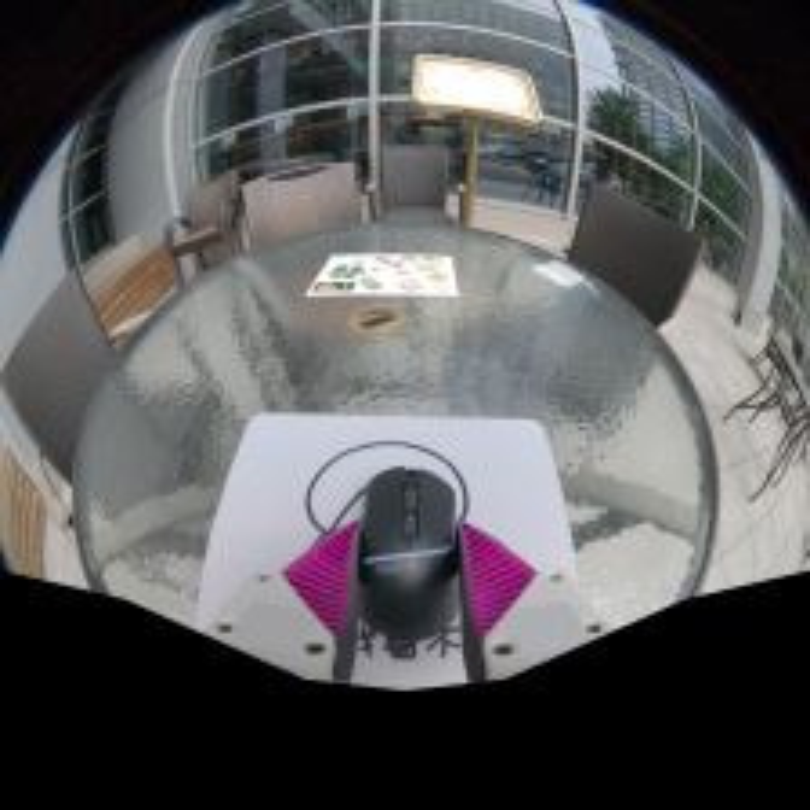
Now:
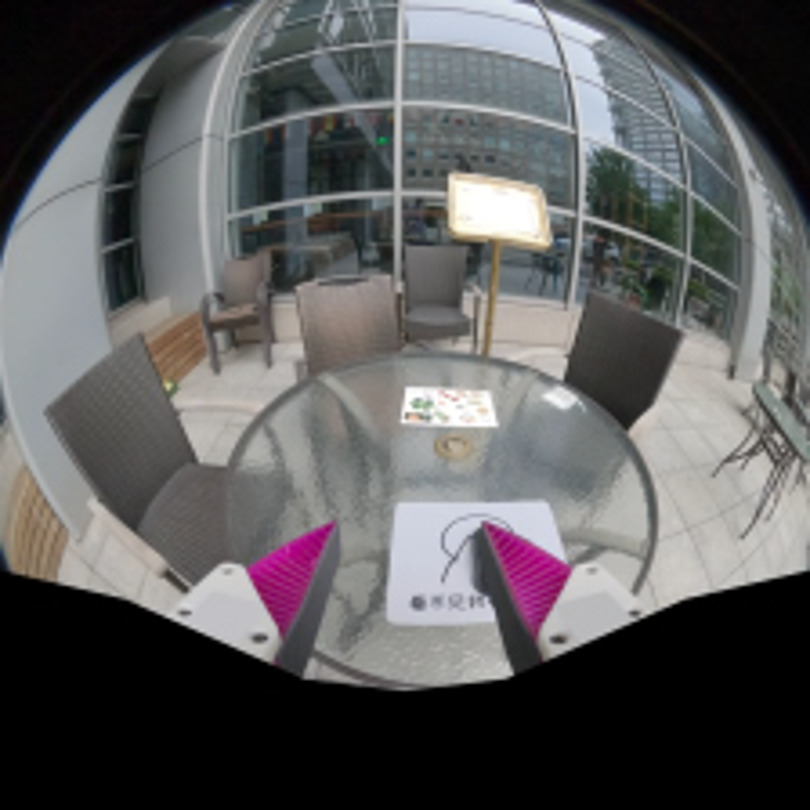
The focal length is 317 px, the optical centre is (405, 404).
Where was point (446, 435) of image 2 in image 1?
[371, 307]
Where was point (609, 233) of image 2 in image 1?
[611, 155]
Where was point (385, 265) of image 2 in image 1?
[362, 173]
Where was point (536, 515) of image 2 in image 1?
[519, 447]
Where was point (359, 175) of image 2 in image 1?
[332, 87]
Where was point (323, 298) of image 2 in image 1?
[272, 192]
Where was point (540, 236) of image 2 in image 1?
[527, 112]
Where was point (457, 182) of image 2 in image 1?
[425, 62]
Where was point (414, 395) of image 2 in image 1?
[337, 264]
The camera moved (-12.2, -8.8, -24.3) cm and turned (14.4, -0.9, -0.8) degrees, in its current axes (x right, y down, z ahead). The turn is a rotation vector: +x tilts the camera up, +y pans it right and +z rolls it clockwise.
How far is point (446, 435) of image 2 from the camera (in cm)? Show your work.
Match in image 1: (371, 307)
Lens distortion: small
With the camera's turn undone = (371, 307) rotated by (-14.4, 0.9, 0.8) degrees = (378, 389)
Shift in x = 378 − 446 = -68 px
Pixels from centre = 378 − 405 = -27 px
Depth = (focal length × move right − pixels from centre × move ahead) ÷ shift = (317 × (-12.2) − (-27) × (-24.3)) ÷ (-68) = (-3867.4 − 656.1) ÷ (-68) = -4523.5 ÷ (-68) = 66.5 cm
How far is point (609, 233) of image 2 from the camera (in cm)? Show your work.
Match in image 1: (611, 155)
Lens distortion: too large to triangulate
Estimated depth ≈ 241.6 cm
